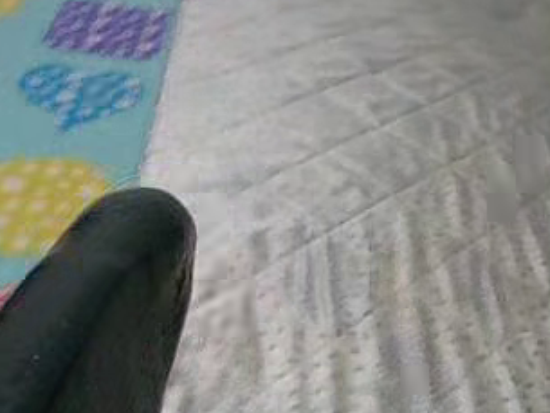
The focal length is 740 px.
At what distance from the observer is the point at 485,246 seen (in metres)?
0.717

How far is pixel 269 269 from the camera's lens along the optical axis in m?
0.654

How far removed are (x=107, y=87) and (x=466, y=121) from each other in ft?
1.410

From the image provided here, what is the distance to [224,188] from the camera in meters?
0.736

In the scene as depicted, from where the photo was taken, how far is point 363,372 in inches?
22.66

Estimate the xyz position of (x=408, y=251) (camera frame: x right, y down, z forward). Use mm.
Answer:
(129, 44, 695)

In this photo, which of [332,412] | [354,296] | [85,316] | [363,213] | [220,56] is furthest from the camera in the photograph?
[220,56]

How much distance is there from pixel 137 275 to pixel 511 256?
677 mm

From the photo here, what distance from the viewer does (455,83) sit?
0.981 meters

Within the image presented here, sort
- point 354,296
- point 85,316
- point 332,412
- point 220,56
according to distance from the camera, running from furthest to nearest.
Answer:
point 220,56, point 354,296, point 332,412, point 85,316

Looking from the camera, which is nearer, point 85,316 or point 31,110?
point 85,316

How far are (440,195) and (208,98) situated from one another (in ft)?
0.957

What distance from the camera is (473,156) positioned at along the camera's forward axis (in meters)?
0.845

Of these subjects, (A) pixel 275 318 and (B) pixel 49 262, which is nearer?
(B) pixel 49 262

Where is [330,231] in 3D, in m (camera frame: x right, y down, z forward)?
(0.056, 0.025, 0.705)

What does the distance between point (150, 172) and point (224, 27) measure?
13.29 inches

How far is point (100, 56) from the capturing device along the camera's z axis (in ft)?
2.939

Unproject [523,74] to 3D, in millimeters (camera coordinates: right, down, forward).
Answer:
(369, -194, 1044)

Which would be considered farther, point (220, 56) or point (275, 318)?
point (220, 56)

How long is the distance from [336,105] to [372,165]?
12.4cm

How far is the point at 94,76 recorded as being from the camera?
85.9 centimetres

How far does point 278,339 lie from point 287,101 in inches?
14.58

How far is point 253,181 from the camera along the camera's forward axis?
29.62 inches
